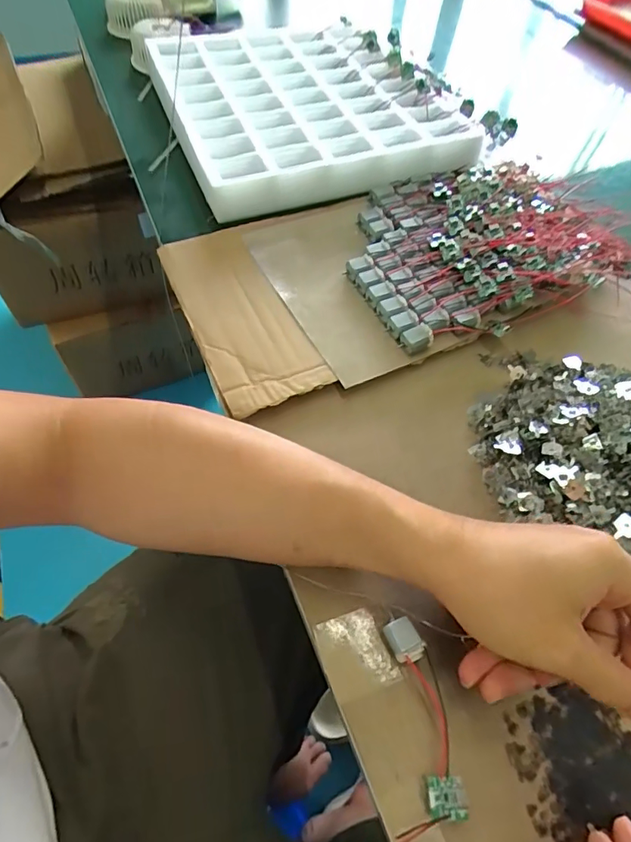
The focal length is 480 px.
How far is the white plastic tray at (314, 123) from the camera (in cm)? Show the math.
Opposite edges: (184, 157), (456, 99)
Actual size: about 31.3 cm
Apparent size = sqrt((456 - 184)^2 + (157 - 99)^2) = 278 px
Distance from the camera = focal length * actual size / apparent size = 480 * 31.3 / 278 = 54.0 cm
